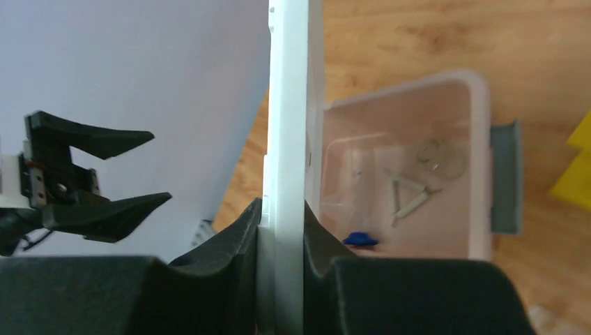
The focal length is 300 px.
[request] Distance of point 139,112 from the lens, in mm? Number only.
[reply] 688
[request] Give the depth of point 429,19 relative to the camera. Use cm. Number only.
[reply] 50.4
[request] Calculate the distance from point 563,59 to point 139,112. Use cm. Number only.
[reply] 75.6
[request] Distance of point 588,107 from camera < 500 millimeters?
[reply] Yes
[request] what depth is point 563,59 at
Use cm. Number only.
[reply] 35.8
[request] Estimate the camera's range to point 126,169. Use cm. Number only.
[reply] 71.1
